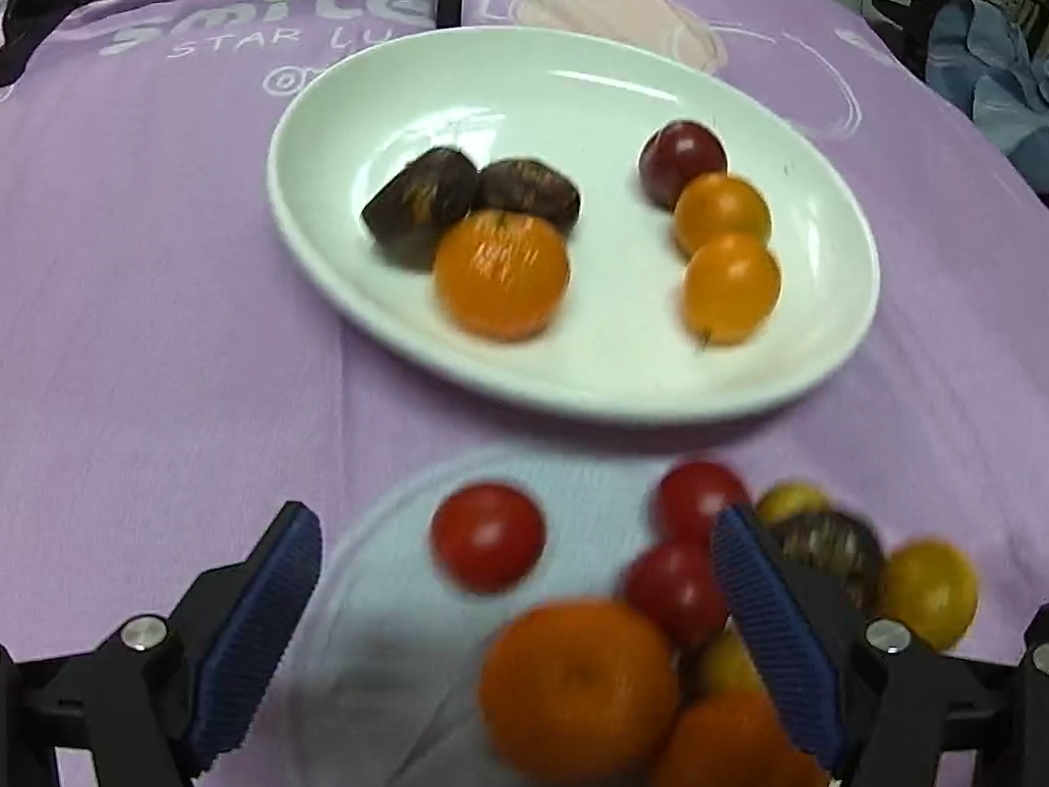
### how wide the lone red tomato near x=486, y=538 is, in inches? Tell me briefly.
In reality, the lone red tomato near x=486, y=538 is 1.2 in wide.

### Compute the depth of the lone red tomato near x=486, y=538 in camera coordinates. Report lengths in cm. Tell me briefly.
The range from the camera to the lone red tomato near x=486, y=538 is 14.8 cm.

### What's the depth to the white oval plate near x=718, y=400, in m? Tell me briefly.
The camera is separated from the white oval plate near x=718, y=400 by 0.167 m.

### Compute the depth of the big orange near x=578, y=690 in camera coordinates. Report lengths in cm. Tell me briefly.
The big orange near x=578, y=690 sits 11.5 cm from the camera.

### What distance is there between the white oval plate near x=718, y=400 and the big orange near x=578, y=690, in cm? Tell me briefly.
The white oval plate near x=718, y=400 and the big orange near x=578, y=690 are 8.8 cm apart.

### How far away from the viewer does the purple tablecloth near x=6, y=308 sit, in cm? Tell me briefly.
The depth of the purple tablecloth near x=6, y=308 is 19.1 cm.

